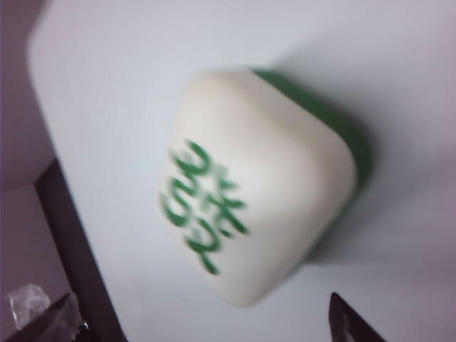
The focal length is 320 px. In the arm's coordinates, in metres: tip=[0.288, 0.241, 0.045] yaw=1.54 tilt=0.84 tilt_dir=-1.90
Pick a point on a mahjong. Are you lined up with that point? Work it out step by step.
Mahjong: pixel (256, 185)
Where the gripper would land if lowered straight down: (297, 241)
Gap right in the picture ≈ -0.012 m
Gap up in the picture ≈ 0.023 m
Picture right, in the arm's axes = (cos(yaw), sin(yaw)) = (cos(1.54), sin(1.54)) = (0.031, 1.000)
Picture up, in the arm's axes = (-sin(yaw), cos(yaw)) = (-1.000, 0.031)
Move = gap right · picture right + gap up · picture up = -0.012 · (0.031, 1.000) + 0.023 · (-1.000, 0.031) = (-0.023, -0.011) m
New position = tip + move = (0.288, 0.241) + (-0.023, -0.011) = (0.265, 0.230) m
Distance to move = √((-0.023)² + (-0.011)²) = 0.025 m
Lined up (within 0.02 m)? 0.025 ≥ 0.02, so no
